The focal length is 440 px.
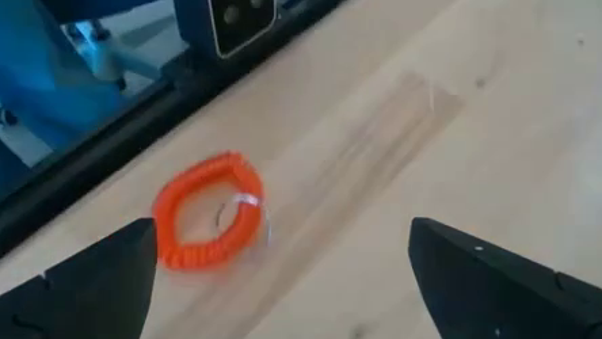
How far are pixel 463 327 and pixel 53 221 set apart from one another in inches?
6.60

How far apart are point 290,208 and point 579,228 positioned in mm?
121

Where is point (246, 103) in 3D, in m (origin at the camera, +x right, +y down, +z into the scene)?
(-0.029, -0.034, 0.225)

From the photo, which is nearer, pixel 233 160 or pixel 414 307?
pixel 414 307

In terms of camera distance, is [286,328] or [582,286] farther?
[286,328]

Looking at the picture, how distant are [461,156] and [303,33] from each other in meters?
0.11

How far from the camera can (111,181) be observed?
19.5 centimetres

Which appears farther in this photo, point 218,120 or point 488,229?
point 218,120

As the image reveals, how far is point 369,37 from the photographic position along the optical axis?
25.6 centimetres

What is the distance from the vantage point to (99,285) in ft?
0.23

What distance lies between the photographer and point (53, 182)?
0.19 metres

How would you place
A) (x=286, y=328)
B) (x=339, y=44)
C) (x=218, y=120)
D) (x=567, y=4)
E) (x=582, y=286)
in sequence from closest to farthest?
(x=582, y=286)
(x=286, y=328)
(x=218, y=120)
(x=339, y=44)
(x=567, y=4)

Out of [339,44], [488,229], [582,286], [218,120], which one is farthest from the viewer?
[339,44]

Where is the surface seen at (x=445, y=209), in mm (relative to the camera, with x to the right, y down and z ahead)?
(61, 17, 198)

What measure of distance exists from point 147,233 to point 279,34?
0.18 metres

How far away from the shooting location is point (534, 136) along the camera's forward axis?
22.3 cm

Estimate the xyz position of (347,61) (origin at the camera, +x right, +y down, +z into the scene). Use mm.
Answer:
(25, -59, 245)

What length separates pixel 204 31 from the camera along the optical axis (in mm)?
203

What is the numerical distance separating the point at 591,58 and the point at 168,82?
0.746ft

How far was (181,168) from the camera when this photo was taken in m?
0.20

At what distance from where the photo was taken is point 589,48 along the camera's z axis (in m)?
0.26

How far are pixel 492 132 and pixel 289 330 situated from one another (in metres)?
0.14

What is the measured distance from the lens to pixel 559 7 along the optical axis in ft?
0.91
